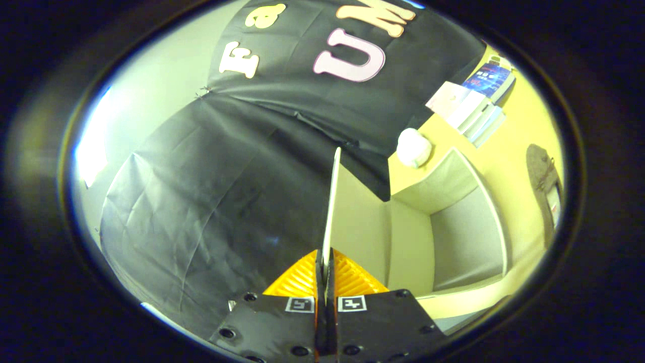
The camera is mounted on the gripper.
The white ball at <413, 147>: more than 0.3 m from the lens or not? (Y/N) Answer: Y
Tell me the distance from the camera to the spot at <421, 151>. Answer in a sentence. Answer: The spot at <421, 151> has a depth from the camera of 0.488 m.
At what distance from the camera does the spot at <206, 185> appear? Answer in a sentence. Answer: From the lens, the spot at <206, 185> is about 0.487 m away.
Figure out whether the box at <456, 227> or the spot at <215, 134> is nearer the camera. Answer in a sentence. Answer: Comparing the spot at <215, 134> with the box at <456, 227>, the nearer to the camera is the box at <456, 227>.
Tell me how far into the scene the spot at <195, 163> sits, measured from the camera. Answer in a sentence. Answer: Seen from the camera, the spot at <195, 163> lies at a depth of 0.501 m.
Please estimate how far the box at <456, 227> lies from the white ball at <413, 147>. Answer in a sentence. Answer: The estimated distance from the white ball at <413, 147> to the box at <456, 227> is 0.340 m.
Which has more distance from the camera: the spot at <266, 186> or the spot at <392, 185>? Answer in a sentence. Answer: From the camera's viewpoint, the farther of the spot at <392, 185> and the spot at <266, 186> is the spot at <392, 185>.
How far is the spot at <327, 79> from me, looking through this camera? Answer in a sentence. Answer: The spot at <327, 79> appears at a camera distance of 0.668 m.
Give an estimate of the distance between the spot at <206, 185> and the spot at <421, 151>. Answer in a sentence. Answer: The straight-line distance between the spot at <206, 185> and the spot at <421, 151> is 0.771 m.
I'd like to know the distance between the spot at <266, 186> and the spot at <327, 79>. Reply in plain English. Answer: Straight-line distance, the spot at <266, 186> to the spot at <327, 79>: 0.670 m.
